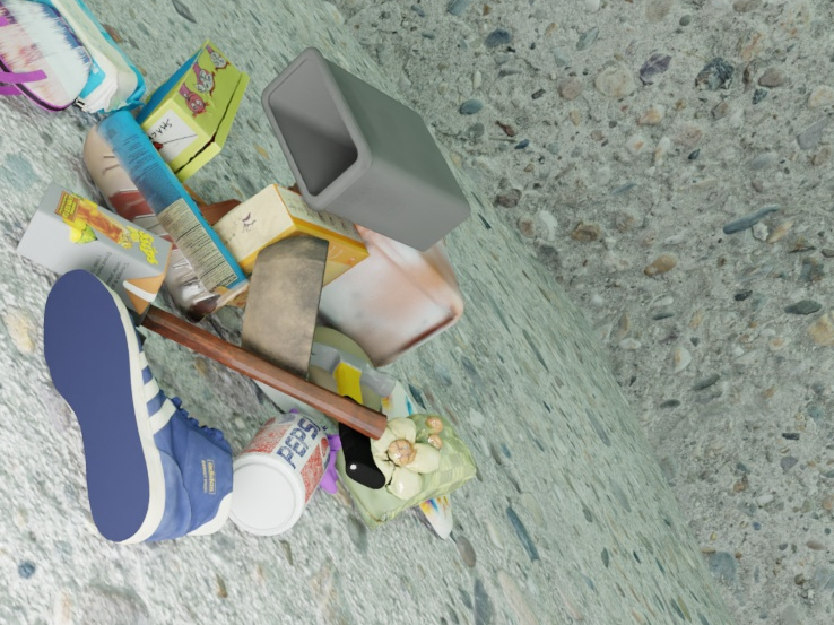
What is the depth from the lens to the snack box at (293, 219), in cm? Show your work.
Edges: (245, 272), (331, 215)
Real size across the line of sight ≈ 12.0 cm
Size in pixels = sqrt((331 - 245)^2 + (272 - 215)^2) = 103 px
Focal length ≈ 1040 px
Distance from the camera = focal length * real size / size in pixels = 1040 * 12.0 / 103 = 121.2 cm
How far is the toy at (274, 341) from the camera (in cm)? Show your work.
Edges: (298, 305), (299, 376)
Real size across the line of sight ≈ 8.3 cm
Size in pixels = sqrt((299 - 298)^2 + (376 - 305)^2) = 71 px
Distance from the camera = focal length * real size / size in pixels = 1040 * 8.3 / 71 = 121.6 cm
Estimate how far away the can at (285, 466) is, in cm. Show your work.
Edges: (307, 417), (242, 531)
Real size across the line of sight ≈ 12.3 cm
Size in pixels = sqrt((307 - 242)^2 + (531 - 417)^2) = 131 px
Distance from the camera = focal length * real size / size in pixels = 1040 * 12.3 / 131 = 97.6 cm
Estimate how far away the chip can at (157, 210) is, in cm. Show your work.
Edges: (99, 122), (224, 305)
Real size across the line of sight ≈ 23.2 cm
Size in pixels = sqrt((224 - 99)^2 + (305 - 122)^2) = 222 px
Distance from the camera = focal length * real size / size in pixels = 1040 * 23.2 / 222 = 108.7 cm
